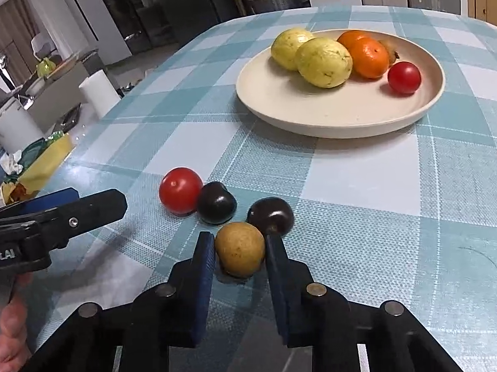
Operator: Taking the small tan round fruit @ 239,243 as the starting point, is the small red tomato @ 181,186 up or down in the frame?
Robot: up
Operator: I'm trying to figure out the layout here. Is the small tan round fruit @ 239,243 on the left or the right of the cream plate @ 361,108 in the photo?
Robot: left
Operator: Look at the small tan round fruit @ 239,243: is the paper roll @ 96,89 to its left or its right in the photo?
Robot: left
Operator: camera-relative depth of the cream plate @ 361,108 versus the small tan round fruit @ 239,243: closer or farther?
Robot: farther
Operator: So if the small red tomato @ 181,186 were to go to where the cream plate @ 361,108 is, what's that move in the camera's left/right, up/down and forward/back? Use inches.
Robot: right: 5.7, up: 2.6, forward: 1.3
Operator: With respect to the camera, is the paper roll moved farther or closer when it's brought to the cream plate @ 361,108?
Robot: closer
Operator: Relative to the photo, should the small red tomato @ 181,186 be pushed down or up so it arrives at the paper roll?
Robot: up
